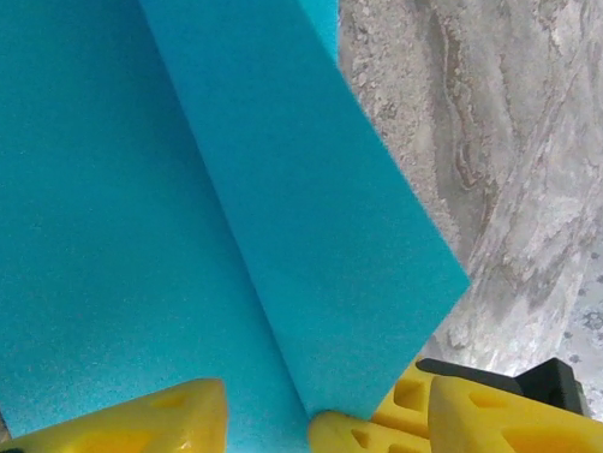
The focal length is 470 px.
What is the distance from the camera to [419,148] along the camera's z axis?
180 mm

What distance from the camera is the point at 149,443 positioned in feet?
0.219

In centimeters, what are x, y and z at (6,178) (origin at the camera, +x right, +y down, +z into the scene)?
(-4.8, -0.8, 7.8)

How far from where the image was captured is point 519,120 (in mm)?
251

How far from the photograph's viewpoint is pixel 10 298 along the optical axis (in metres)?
0.084

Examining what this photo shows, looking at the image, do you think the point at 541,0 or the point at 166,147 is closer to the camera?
the point at 166,147

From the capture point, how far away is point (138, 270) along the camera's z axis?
0.320 ft

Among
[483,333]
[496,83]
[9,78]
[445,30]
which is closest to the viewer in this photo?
[9,78]

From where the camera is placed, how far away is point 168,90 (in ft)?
0.291

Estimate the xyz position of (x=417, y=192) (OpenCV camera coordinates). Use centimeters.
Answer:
(4.7, -1.4, 18.8)

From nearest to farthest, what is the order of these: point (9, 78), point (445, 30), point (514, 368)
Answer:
1. point (9, 78)
2. point (445, 30)
3. point (514, 368)

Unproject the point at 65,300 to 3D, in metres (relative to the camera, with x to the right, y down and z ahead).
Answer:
(-0.045, 0.014, 0.090)

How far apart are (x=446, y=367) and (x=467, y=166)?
0.098 metres

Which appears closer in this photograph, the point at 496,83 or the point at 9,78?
the point at 9,78

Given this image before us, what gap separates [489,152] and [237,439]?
0.179 meters

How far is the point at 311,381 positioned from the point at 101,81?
96 millimetres

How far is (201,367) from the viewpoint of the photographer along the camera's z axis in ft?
0.380

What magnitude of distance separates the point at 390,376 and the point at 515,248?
22.2cm

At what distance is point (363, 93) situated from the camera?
0.145m

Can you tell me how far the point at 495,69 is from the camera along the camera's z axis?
21.1 centimetres

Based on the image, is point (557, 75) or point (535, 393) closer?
point (535, 393)

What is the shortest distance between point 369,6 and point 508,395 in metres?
0.110
